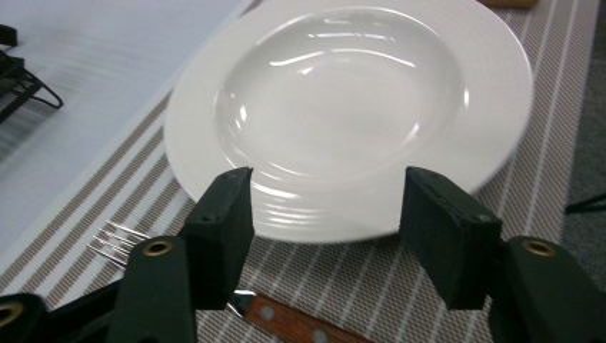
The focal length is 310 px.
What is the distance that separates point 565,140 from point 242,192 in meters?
0.185

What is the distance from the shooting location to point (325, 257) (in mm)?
166

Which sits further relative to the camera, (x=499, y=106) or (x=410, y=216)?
(x=499, y=106)

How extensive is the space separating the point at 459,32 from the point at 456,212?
0.530ft

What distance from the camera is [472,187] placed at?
0.431 ft

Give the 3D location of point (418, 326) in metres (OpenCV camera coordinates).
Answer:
(0.053, 0.070, 0.139)

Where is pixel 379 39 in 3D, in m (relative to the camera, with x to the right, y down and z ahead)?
(0.056, -0.096, 0.223)

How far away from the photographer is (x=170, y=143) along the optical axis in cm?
19.0

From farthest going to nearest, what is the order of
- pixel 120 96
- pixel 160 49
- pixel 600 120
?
1. pixel 600 120
2. pixel 160 49
3. pixel 120 96

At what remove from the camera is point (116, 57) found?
326mm

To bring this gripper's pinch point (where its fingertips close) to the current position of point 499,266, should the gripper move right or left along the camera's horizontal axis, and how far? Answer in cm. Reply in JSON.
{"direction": "right", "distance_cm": 3.5}

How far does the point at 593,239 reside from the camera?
0.749m

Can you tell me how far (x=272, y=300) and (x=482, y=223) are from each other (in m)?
0.118

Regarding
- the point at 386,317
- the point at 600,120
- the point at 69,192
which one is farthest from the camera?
the point at 600,120

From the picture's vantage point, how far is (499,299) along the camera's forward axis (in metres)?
0.067

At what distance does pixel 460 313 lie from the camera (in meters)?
0.139

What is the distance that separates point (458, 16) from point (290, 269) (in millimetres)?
186

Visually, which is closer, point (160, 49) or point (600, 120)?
point (160, 49)

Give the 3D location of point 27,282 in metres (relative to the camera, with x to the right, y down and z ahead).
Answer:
(-0.176, 0.071, 0.198)

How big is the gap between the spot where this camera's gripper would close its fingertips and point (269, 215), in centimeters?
4.6

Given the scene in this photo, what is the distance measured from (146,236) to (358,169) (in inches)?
5.47

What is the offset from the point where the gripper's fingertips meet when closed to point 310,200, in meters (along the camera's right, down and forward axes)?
(-0.004, 0.006, 0.041)

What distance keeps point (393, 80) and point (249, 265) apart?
0.149 meters

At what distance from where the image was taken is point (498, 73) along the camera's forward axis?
0.165 meters

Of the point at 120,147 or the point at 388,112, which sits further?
the point at 120,147

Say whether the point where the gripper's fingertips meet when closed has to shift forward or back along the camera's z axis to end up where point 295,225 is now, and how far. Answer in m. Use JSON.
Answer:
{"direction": "forward", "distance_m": 0.030}

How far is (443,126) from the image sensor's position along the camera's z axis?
0.552 ft
